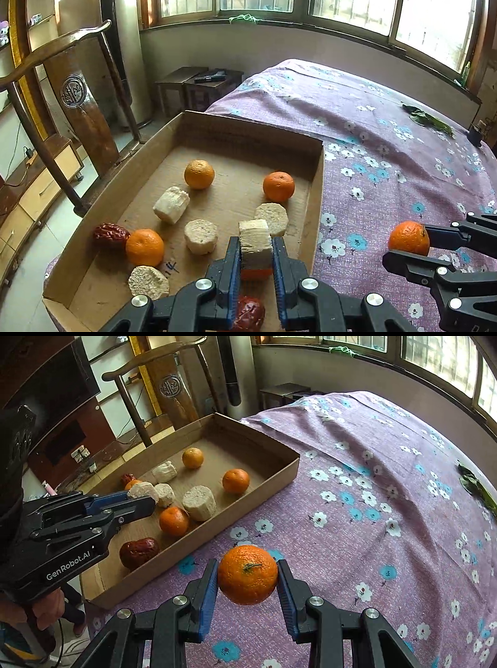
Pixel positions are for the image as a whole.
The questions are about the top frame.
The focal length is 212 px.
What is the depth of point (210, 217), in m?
0.209
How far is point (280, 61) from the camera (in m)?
1.218
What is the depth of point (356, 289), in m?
0.172
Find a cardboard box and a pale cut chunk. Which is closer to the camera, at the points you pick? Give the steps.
Cardboard box: at (317, 196), depth ≈ 20.7 cm
Pale cut chunk: at (255, 243), depth ≈ 10.9 cm
Compare the depths: 10.9 < 20.7
Answer: pale cut chunk
